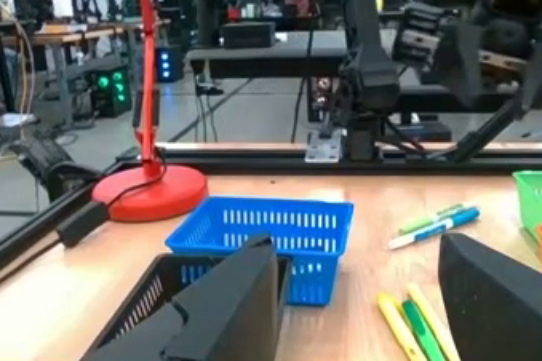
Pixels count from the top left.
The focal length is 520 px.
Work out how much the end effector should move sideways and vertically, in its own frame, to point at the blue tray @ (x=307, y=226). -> The alignment correction needed for the blue tray @ (x=307, y=226) in the tool frame is 0.010 m left and 0.183 m down.
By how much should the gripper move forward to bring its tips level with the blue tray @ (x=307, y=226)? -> Moving straight along its axis, the tool tip reaches the level of the blue tray @ (x=307, y=226) after 0.372 m.
